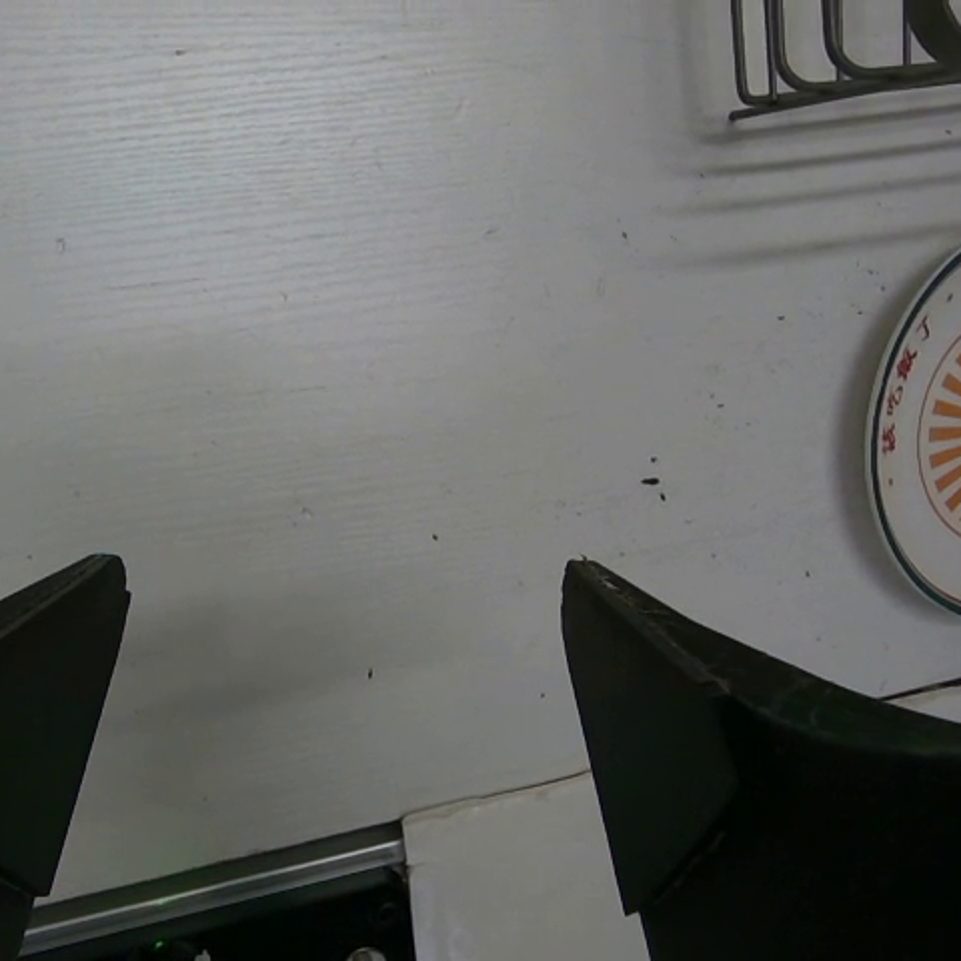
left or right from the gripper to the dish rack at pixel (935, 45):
right
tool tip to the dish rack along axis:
260mm
